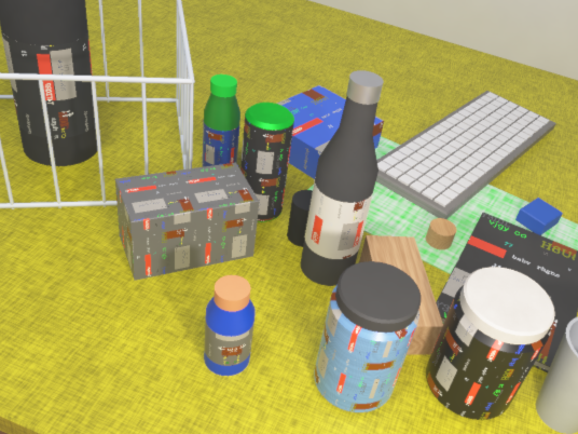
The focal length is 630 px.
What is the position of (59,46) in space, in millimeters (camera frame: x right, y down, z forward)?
(-242, -180, 698)

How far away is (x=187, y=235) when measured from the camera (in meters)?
0.646

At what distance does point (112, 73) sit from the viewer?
977mm

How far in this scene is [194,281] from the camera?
0.666 meters

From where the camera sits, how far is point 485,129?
37.54 inches

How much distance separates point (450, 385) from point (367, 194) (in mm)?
194

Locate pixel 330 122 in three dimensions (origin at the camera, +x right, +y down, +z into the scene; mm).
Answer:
(56, -127, 855)

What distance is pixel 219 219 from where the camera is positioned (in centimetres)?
65.0

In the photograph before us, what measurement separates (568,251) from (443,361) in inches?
11.95

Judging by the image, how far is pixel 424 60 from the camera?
115.7 cm

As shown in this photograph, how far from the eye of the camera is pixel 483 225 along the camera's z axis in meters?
0.778

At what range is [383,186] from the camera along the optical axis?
0.834 m

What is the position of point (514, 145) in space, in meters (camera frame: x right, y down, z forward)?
(0.336, -0.107, 0.925)

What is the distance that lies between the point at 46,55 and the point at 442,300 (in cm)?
49.6

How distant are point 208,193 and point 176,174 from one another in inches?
1.78

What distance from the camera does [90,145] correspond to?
2.619 ft
